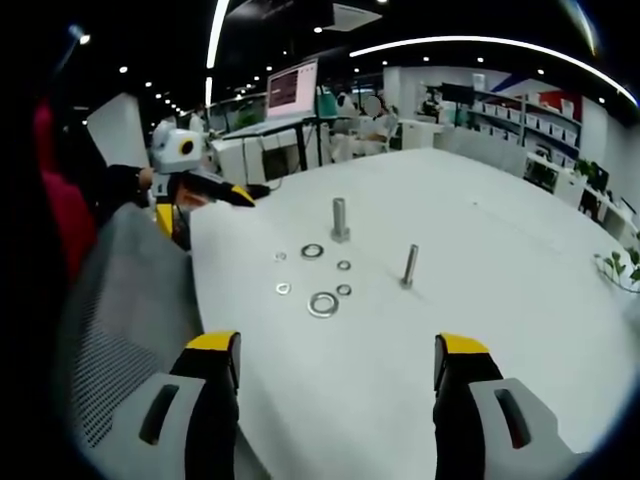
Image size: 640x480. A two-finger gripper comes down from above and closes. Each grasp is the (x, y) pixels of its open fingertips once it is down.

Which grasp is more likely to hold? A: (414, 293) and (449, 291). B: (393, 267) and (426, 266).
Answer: B

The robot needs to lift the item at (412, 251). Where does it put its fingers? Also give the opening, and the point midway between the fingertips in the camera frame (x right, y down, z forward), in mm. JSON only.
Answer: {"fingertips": [[390, 266], [428, 267]], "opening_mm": 47, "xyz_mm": [96, 26, 233]}

